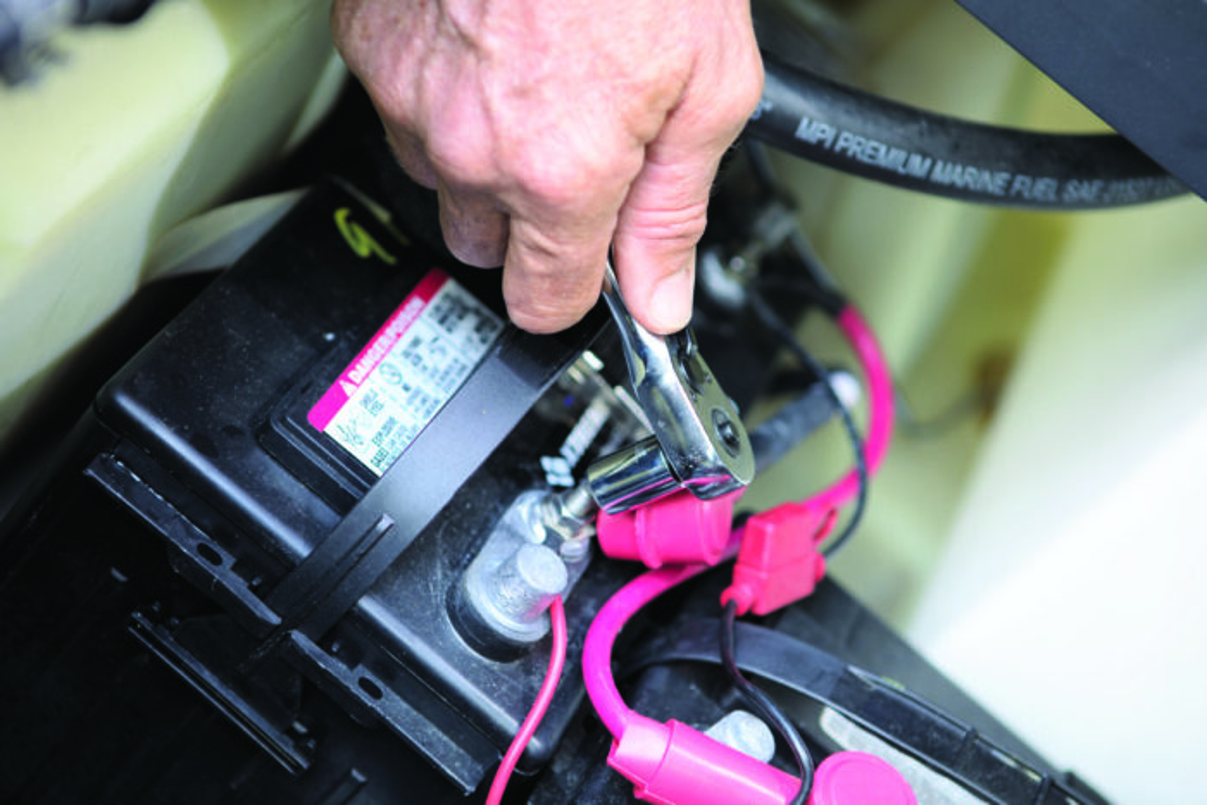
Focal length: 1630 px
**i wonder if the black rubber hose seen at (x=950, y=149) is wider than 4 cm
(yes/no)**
No.

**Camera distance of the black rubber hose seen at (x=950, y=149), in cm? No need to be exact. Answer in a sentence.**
It's about 54 cm away.

